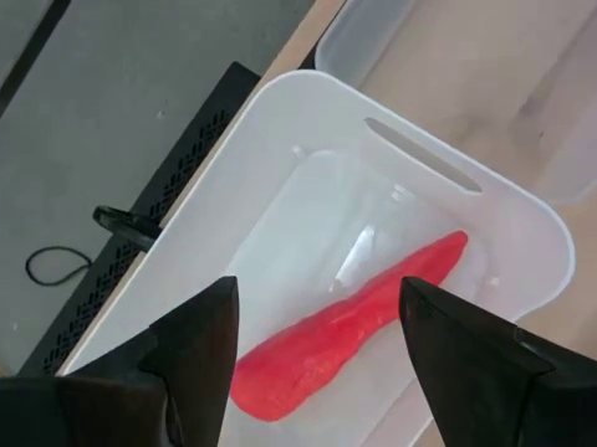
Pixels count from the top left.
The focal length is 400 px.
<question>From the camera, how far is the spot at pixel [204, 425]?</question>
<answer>About 3.0 inches</answer>
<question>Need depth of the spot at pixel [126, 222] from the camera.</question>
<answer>About 8.9 inches</answer>
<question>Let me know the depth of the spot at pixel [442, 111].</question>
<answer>About 9.2 inches</answer>
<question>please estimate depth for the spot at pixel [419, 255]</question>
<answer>About 8.4 inches</answer>
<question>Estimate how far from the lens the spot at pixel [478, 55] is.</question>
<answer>About 9.2 inches</answer>
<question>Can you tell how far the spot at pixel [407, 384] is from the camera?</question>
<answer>About 8.7 inches</answer>
